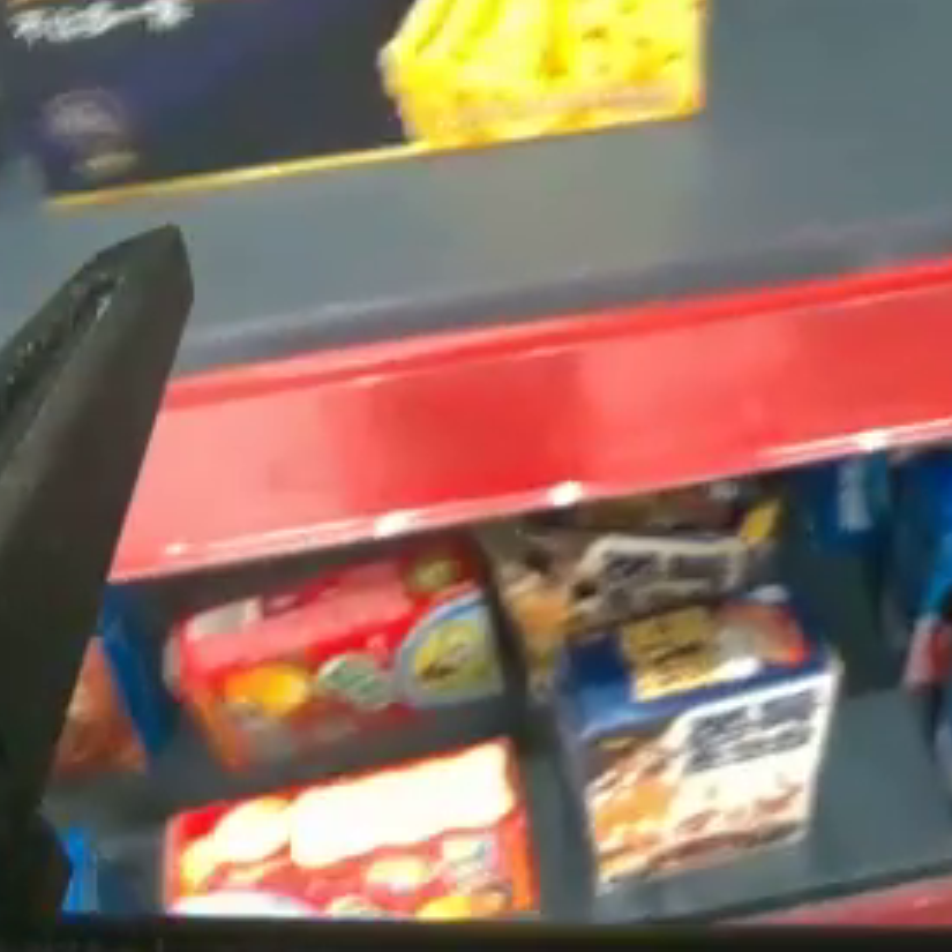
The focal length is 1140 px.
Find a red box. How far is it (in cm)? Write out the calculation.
Pixel: (306, 662)
Endpoints: (186, 700), (485, 611)
Apparent size = √((485 - 186)² + (700 - 611)²) = 312 px
Actual size ≈ 15.9 cm
Distance = focal length × actual size / apparent size = 1140 × 15.9 / 312 = 58.1 cm
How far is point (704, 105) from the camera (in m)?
0.31
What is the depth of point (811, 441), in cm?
26.6
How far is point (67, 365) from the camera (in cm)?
10.0
